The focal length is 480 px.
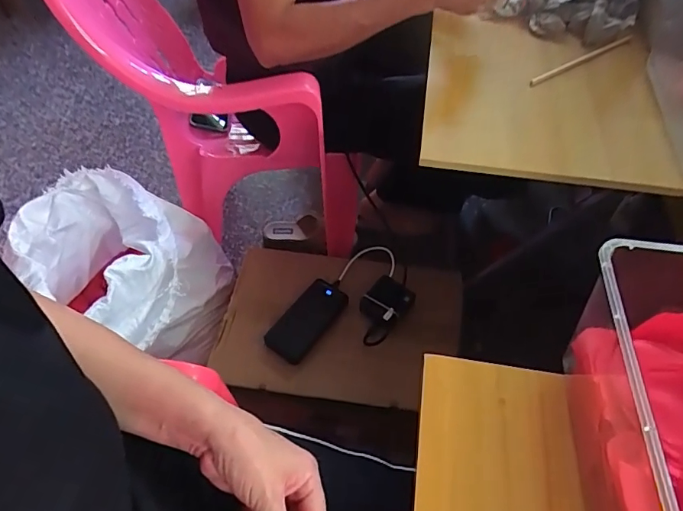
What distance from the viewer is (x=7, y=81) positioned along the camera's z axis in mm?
1599

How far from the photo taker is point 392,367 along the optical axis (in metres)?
0.77

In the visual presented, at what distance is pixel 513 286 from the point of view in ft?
3.27

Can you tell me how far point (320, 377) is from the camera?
78.9 cm

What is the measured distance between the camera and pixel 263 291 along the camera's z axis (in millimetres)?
910

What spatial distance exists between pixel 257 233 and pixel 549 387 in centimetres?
88.4

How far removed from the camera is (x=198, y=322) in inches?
37.25

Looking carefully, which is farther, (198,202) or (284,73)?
(198,202)

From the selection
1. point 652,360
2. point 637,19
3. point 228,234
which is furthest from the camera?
point 228,234

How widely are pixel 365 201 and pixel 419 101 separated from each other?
259mm

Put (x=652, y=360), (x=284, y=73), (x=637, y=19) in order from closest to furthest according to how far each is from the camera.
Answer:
(x=652, y=360) → (x=284, y=73) → (x=637, y=19)

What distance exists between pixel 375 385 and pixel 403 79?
0.56 m

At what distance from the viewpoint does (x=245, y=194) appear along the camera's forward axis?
127.3cm

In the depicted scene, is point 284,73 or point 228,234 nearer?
point 284,73

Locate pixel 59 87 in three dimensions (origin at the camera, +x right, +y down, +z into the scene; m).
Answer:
(-0.928, -0.555, 1.575)

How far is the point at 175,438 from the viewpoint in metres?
0.38

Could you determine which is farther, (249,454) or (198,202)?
(198,202)

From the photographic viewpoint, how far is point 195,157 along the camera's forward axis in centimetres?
96.5

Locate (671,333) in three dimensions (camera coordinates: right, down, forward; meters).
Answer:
(0.297, 0.070, 0.430)

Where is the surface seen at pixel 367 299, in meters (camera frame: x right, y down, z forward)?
(0.047, 0.079, 0.859)

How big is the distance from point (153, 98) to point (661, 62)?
751mm

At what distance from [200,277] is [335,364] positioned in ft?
1.01

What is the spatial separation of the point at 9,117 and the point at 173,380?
151.3 cm
